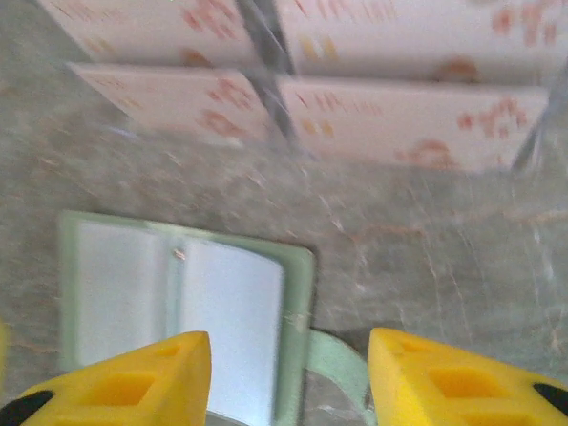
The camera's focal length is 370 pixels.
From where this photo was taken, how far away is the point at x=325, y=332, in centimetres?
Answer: 18.9 cm
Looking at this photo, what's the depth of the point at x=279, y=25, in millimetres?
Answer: 124 mm
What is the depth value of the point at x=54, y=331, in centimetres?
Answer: 25.6 cm
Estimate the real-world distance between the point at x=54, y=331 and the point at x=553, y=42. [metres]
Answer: 0.306 m
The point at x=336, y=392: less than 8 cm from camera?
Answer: No
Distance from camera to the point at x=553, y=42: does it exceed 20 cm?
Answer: No
